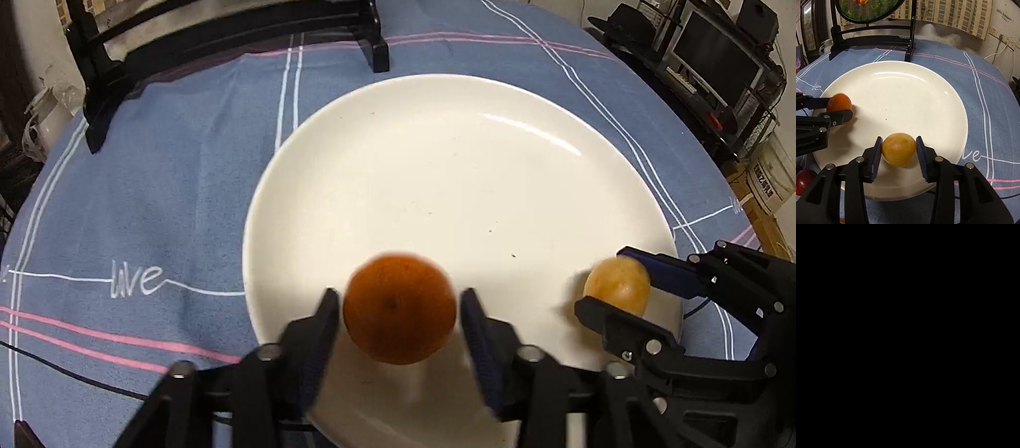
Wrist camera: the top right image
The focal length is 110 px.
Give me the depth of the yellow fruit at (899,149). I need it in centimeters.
about 9.6 centimeters
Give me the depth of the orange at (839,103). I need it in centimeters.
about 13.6 centimeters
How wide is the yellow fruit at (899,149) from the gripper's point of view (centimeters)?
about 3.4 centimeters
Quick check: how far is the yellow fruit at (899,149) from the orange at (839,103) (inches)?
about 4.2 inches
